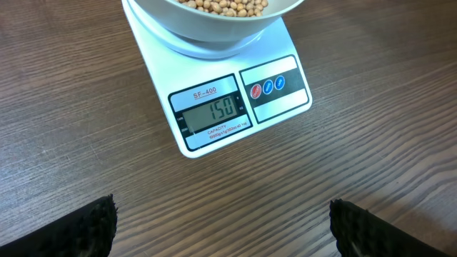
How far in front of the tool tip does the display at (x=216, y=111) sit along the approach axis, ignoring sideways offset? That'd be 13.3 centimeters.
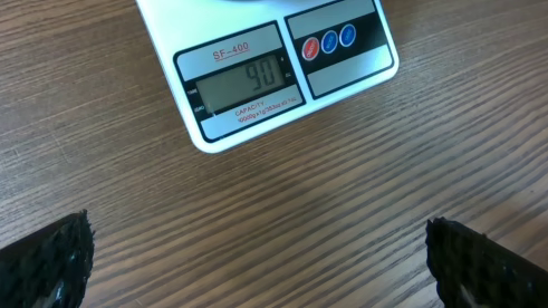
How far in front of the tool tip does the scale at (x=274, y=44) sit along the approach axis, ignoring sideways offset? That'd be 14.8 centimeters.
